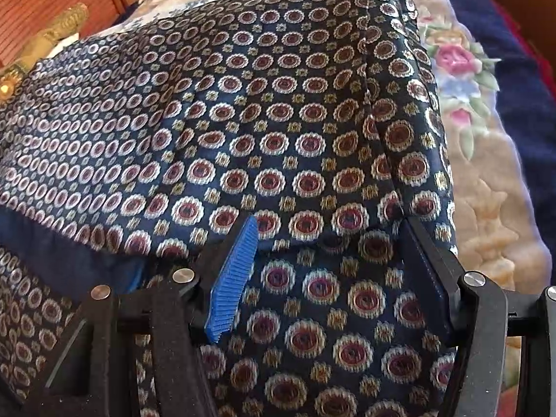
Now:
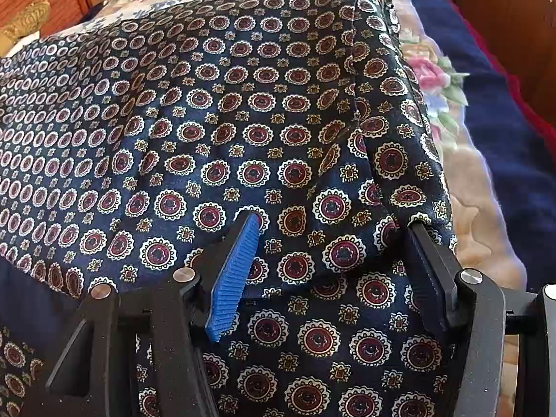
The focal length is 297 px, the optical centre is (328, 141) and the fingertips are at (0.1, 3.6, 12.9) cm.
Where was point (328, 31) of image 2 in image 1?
[344, 17]
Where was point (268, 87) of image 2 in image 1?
[290, 72]
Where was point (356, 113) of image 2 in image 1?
[367, 93]
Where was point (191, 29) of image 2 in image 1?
[222, 24]
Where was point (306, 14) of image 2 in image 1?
[326, 4]
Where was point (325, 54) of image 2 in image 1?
[341, 38]
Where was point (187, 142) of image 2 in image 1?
[218, 121]
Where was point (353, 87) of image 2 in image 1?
[364, 68]
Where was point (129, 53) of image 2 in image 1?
[167, 47]
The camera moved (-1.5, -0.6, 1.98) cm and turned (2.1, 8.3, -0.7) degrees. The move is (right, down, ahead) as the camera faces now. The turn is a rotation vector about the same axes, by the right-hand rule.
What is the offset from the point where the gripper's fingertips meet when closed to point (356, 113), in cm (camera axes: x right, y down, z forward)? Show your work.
Same point in image 1: (367, 93)
Lens distortion: small
Corrected for the turn = (367, 93) rotated by (-2.1, -8.3, 0.7) degrees = (324, 105)
Parallax in x = 324 - 356 = -32 px
Pixels from centre = 324 - 328 = -4 px
Depth = (focal length * move right - pixels from centre * move ahead) / parallax = (297 * (-1.5) - (-4) * 1.98) / (-32) = (-445.5 - (-7.92)) / (-32) = -437.58 / (-32) = 13.7 cm
Right of the camera = (x - centre x) * depth / focal length = (356 - 328) * 13.7 / 297 = 1.3 cm
Down from the camera = (y - centre y) * depth / focal length = (113 - 141) * 13.7 / 297 = -1.3 cm
From the fingertips = (right, down, depth) - fingertips = (1.3, -1.3, 13.7) - (0.1, 3.6, 12.9) = (1.2, -4.9, 0.8) cm
Between the fingers? no
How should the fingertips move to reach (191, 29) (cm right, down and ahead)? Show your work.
Same point in image 1: (222, 24)
Lens distortion: too large to triangulate
Depth by eye ≈ 18.6 cm
Right of the camera ≈ -9.8 cm
Down from the camera ≈ -8.0 cm
From the fingertips = (right, down, depth) - fingertips = (-9.8, -8.0, 18.6) - (0.1, 3.6, 12.9) = (-9.9, -11.6, 5.7) cm
Between the fingers? no
